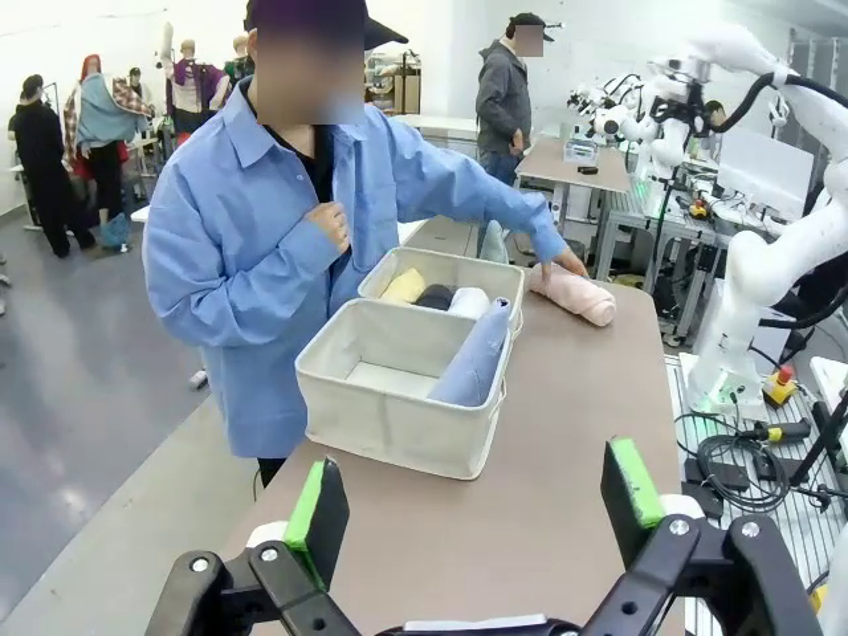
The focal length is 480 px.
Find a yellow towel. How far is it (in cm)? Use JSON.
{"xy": [407, 288], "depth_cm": 97.6}
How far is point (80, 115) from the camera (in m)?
2.601
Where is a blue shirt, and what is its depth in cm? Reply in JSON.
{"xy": [243, 288], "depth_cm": 66.7}
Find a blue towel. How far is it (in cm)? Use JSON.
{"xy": [467, 380], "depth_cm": 68.5}
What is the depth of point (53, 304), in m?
2.766
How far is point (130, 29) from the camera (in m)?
3.913
